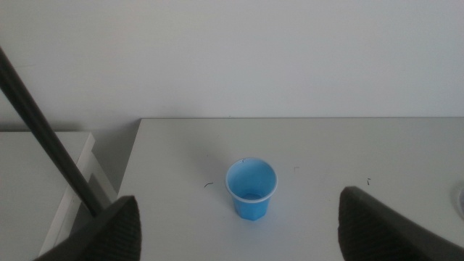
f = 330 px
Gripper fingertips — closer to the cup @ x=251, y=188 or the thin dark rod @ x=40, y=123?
The thin dark rod.
